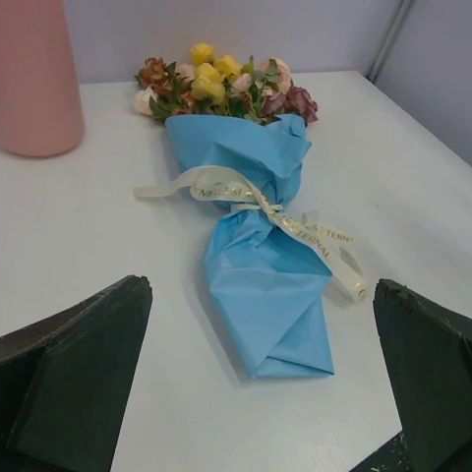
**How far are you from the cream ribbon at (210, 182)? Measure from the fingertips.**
352 millimeters

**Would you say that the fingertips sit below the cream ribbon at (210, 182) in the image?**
yes

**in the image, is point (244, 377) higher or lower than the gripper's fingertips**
lower

